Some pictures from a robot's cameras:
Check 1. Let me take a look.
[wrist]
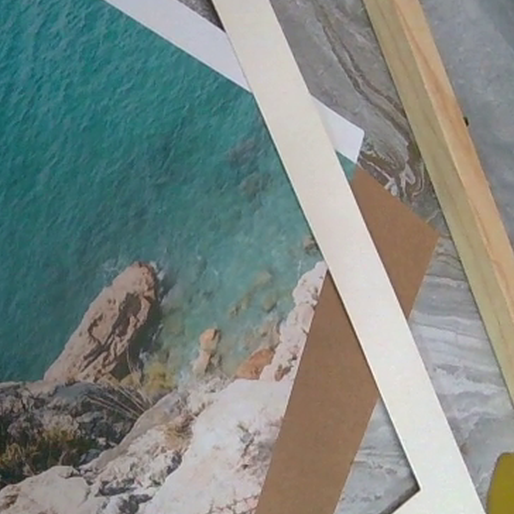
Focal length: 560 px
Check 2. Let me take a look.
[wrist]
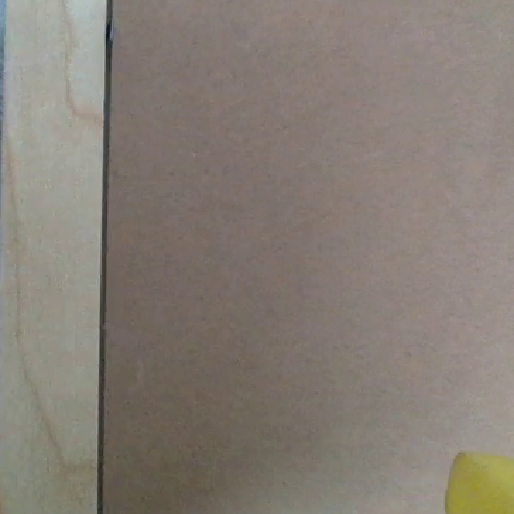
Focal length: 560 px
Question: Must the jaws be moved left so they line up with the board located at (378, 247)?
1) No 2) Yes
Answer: 1) No

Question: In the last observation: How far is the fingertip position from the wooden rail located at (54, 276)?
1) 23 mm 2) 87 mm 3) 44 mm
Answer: 3) 44 mm

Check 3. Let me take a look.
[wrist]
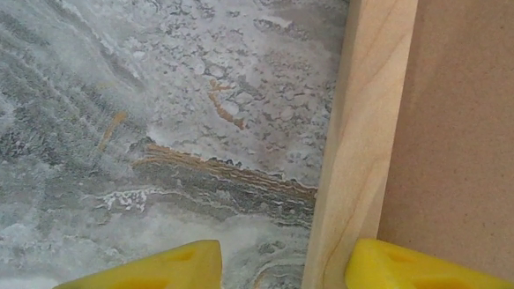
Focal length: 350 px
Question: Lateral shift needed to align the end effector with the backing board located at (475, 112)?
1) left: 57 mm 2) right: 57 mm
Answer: 2) right: 57 mm

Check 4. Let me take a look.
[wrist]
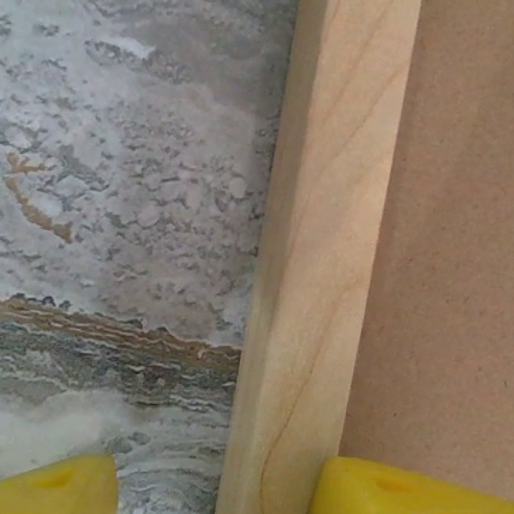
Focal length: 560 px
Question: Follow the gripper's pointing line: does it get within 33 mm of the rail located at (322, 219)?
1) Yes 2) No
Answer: 2) No

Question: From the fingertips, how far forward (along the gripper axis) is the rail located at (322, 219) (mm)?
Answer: 13 mm

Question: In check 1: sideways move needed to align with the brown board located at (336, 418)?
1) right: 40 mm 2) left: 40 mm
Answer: 1) right: 40 mm

